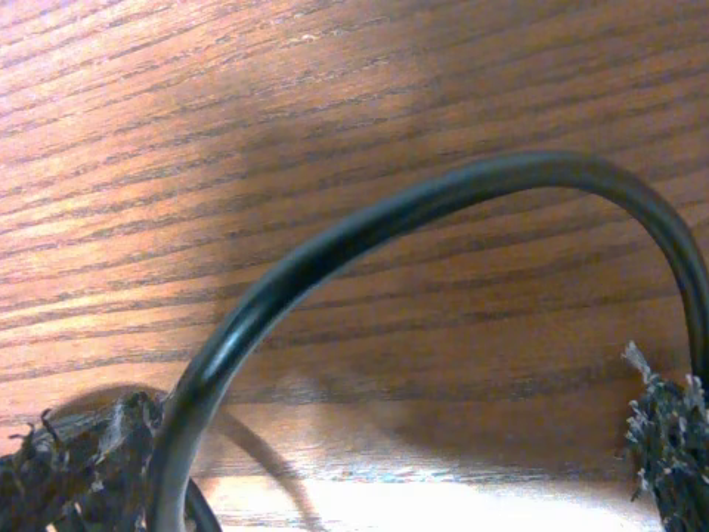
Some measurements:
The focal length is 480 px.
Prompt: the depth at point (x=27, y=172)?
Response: 13.5 centimeters

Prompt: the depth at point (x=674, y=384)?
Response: 9.1 centimeters

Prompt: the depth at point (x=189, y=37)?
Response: 12.2 centimeters

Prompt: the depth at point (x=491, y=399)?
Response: 10.2 centimeters

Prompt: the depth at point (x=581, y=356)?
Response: 9.7 centimeters

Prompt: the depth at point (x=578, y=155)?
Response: 9.4 centimeters

